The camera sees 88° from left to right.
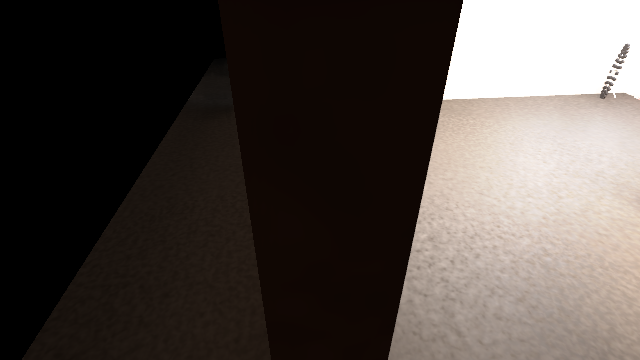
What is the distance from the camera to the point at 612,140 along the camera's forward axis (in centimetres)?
446.8

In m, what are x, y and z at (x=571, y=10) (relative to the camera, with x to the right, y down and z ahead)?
(3.961, -2.670, 5.218)

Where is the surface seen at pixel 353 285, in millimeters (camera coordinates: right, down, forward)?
(16, 51, 161)

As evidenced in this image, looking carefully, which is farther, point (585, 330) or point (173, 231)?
point (173, 231)

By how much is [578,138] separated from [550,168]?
1153 millimetres

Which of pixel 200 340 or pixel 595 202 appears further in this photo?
pixel 595 202

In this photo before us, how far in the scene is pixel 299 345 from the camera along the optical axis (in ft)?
0.605

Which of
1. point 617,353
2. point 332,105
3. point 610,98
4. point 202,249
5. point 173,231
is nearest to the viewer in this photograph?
point 332,105

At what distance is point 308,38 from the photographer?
0.098 m

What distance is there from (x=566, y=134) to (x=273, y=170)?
571.2cm

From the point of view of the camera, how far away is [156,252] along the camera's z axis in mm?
2735

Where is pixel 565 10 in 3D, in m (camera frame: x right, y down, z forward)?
(3.859, -2.664, 5.208)

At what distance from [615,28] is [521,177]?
400.2 cm

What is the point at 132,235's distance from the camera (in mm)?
2905

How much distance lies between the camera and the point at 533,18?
5.220 meters

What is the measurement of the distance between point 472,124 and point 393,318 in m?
5.298

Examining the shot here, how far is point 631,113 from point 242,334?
6.620m

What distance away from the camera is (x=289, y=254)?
14.5 cm

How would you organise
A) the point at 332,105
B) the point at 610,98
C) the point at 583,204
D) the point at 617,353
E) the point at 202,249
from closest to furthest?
the point at 332,105 → the point at 617,353 → the point at 202,249 → the point at 583,204 → the point at 610,98

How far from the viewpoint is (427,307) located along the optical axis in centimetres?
230.1

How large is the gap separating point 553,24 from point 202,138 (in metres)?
5.731

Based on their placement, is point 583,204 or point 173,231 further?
point 583,204

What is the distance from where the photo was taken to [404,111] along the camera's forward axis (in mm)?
114
